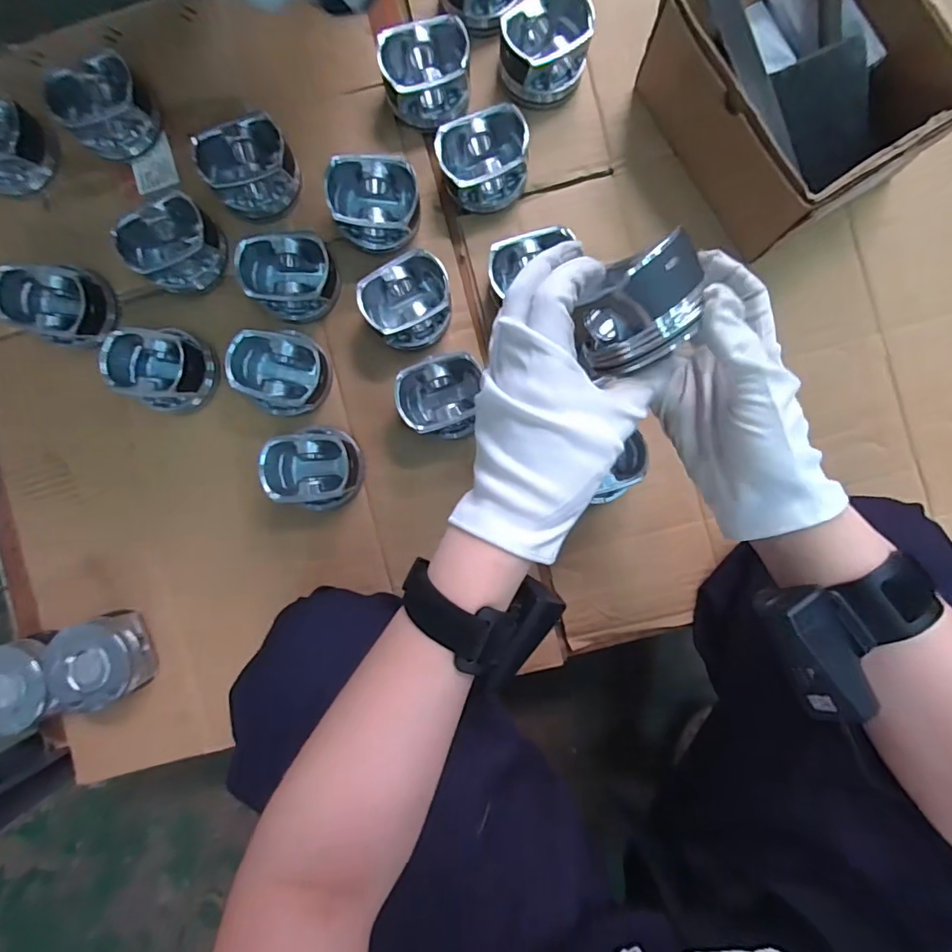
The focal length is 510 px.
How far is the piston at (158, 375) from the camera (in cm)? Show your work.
Edges: (98, 370), (218, 370)
Real size ≈ 10.7 cm
Apparent size = 218 - 98 = 120 px
Depth = focal length * real size / apparent size = 510 * 10.7 / 120 = 45.5 cm
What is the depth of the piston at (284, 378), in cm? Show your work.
Edges: (224, 373), (331, 373)
Real size ≈ 9.3 cm
Apparent size = 331 - 224 = 107 px
Depth = focal length * real size / apparent size = 510 * 9.3 / 107 = 44.3 cm
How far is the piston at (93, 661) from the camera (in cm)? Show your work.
Edges: (46, 682), (154, 647)
Real size ≈ 10.3 cm
Apparent size = sqrt((154 - 46)^2 + (682 - 647)^2) = 114 px
Depth = focal length * real size / apparent size = 510 * 10.3 / 114 = 46.1 cm
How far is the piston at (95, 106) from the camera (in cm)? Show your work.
Edges: (60, 69), (131, 161)
Real size ≈ 10.6 cm
Apparent size = sqrt((131 - 60)^2 + (161 - 69)^2) = 116 px
Depth = focal length * real size / apparent size = 510 * 10.6 / 116 = 46.6 cm
